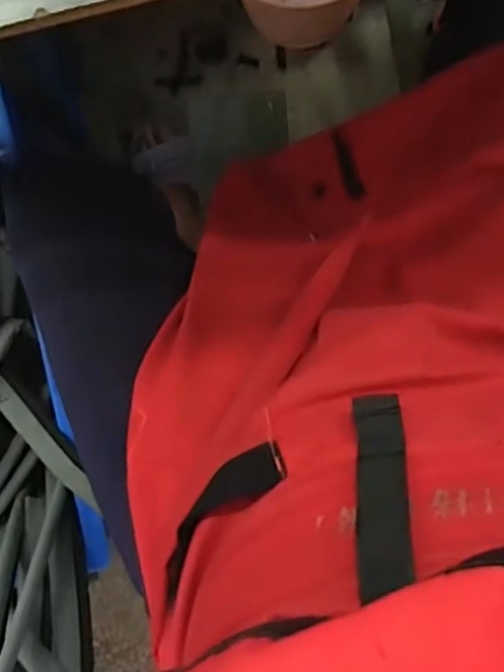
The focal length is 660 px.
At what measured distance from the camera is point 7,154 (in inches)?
23.61

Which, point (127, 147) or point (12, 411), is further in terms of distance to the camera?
point (127, 147)

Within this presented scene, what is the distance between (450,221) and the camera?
492 millimetres

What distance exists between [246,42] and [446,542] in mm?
859

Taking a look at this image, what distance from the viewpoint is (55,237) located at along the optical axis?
1.876 ft

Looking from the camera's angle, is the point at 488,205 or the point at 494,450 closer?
the point at 494,450

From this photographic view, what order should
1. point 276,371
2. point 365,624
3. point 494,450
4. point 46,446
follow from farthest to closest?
1. point 46,446
2. point 276,371
3. point 494,450
4. point 365,624

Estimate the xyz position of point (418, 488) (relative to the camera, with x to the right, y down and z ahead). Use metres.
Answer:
(0.078, 0.072, 0.322)

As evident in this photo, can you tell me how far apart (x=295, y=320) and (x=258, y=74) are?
657 mm

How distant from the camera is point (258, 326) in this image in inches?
18.27

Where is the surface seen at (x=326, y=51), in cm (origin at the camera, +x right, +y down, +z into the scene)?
(10.9, -42.3, 97.8)

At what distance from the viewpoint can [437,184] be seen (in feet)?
1.64

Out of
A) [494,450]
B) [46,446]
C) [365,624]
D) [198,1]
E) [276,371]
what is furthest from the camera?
[198,1]

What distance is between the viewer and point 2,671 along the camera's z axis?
0.49 meters

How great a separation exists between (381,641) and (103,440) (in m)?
0.32

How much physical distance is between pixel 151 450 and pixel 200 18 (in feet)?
2.38

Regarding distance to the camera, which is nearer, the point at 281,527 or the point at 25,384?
the point at 281,527

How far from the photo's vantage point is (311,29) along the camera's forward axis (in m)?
0.96

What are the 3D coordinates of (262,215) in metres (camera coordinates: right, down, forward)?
(0.008, -0.101, 0.552)

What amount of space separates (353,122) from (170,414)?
0.28m

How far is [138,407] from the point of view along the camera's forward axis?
17.70 inches

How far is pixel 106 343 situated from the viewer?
0.52 metres

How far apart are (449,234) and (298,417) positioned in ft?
0.65
